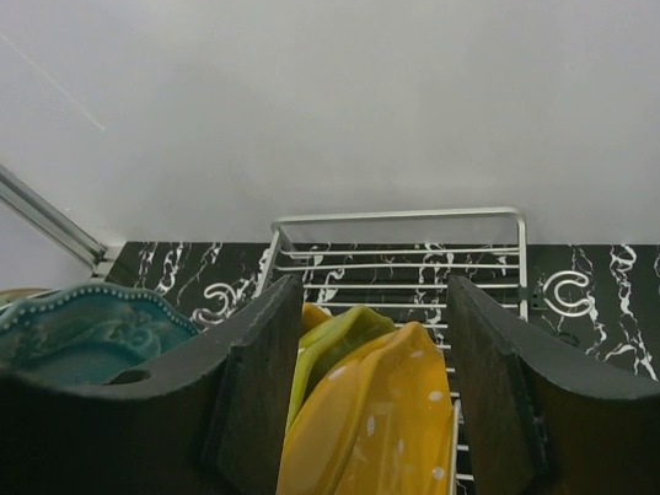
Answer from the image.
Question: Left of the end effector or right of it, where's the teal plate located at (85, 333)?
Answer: Left.

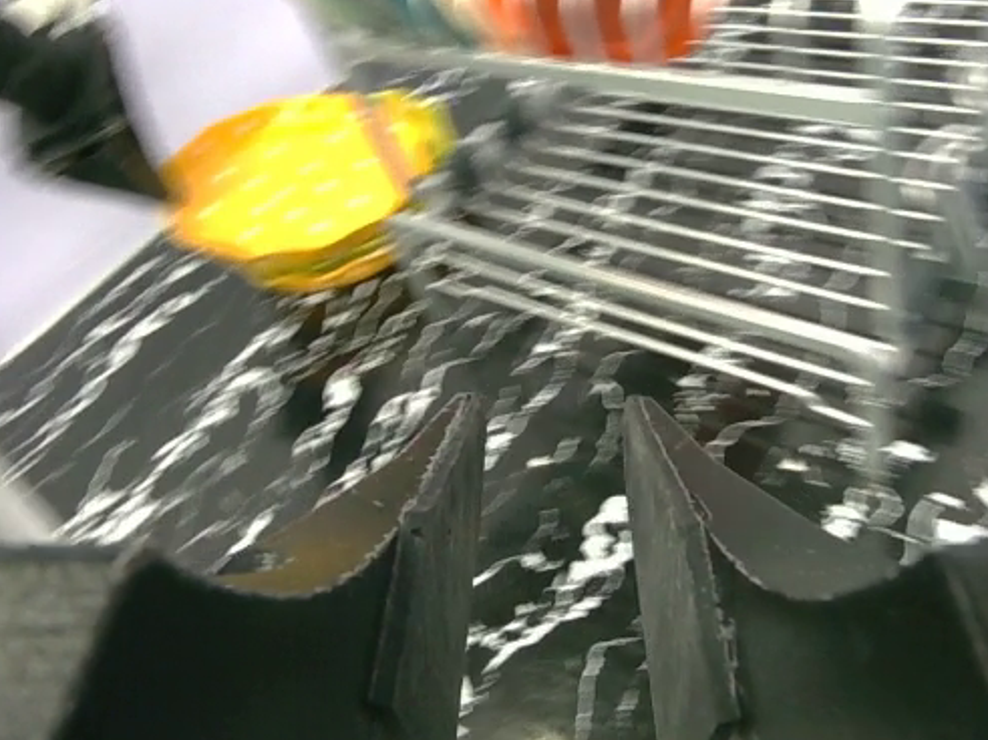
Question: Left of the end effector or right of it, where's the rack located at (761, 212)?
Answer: Right.

